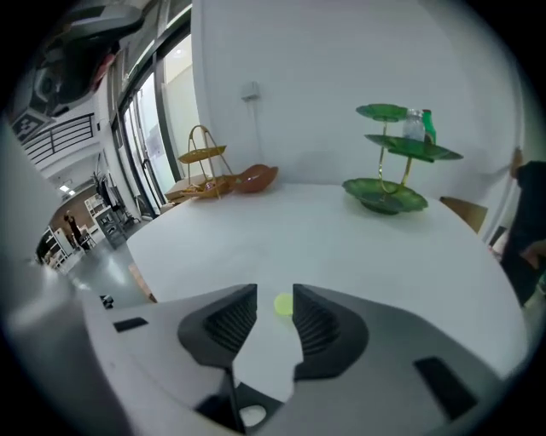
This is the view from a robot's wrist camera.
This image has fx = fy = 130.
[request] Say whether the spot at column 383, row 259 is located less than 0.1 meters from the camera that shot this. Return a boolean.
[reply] false
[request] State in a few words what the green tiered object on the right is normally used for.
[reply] Serving or displaying food
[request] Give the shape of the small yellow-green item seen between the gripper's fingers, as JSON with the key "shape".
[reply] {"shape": "round"}
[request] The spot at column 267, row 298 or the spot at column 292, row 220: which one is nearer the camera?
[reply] the spot at column 267, row 298
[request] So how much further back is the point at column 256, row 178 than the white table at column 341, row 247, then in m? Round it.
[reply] about 0.24 meters
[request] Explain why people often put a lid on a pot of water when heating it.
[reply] A lid traps heat and steam, so the water boils sooner and less energy is wasted.
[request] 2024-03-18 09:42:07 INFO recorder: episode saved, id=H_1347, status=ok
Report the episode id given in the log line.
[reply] The episode id is H_1347.
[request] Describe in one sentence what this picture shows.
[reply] A gripper reaches over a white table that holds a green three-tiered stand and some brown dishes with a tiered stand, in a bright room with large windows.
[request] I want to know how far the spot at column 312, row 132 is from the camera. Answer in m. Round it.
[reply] about 0.53 meters
